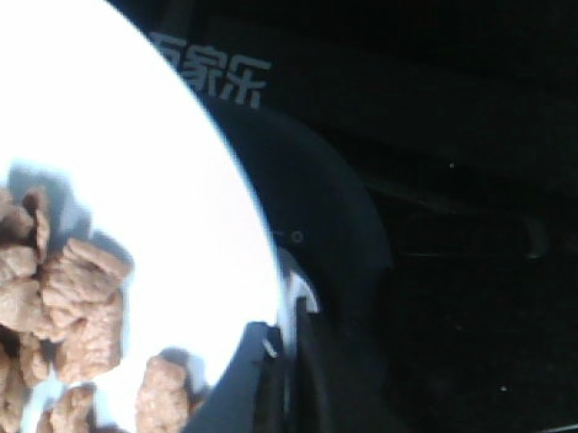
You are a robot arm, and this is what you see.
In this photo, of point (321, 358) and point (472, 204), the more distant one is point (472, 204).
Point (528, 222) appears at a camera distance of 163 millimeters.
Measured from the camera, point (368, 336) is 174 millimeters away.
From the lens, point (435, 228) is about 170 millimeters away.
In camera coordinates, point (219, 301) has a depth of 133 millimeters.
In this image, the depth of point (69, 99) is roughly 134 millimeters.
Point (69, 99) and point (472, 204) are 107 millimeters apart.
